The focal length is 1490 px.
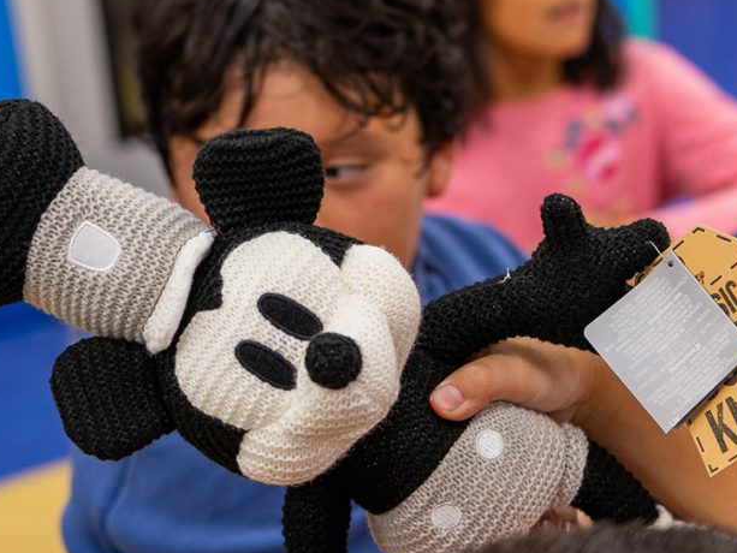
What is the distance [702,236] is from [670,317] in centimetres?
3

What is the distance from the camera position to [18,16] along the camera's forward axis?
287cm

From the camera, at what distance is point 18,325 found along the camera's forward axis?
2.91 meters

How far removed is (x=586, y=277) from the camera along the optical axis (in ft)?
1.80

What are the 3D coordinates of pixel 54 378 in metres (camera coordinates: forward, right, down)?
(0.53, -0.11, 0.04)

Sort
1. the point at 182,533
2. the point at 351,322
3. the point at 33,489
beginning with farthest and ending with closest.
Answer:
the point at 33,489
the point at 182,533
the point at 351,322

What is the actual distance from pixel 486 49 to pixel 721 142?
0.97 ft

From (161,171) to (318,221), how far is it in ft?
0.70

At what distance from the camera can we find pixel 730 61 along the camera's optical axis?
13.5 feet

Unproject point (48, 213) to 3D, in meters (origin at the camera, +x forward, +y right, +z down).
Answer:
(0.51, -0.11, -0.02)

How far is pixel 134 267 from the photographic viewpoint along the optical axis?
1.69ft

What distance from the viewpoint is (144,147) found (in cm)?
103

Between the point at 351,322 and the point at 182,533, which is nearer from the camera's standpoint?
the point at 351,322

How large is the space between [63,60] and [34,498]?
1302 mm

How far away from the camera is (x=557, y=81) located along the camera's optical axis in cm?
176

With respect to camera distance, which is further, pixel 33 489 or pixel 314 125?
pixel 33 489

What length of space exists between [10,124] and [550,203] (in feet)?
0.64

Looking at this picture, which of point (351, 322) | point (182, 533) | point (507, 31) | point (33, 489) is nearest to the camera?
point (351, 322)

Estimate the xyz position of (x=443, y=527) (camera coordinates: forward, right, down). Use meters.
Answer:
(0.54, 0.03, 0.09)

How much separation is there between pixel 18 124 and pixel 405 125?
0.41 m

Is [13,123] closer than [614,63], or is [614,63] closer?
[13,123]

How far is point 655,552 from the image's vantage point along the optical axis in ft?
1.46

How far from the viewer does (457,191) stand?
1556 mm
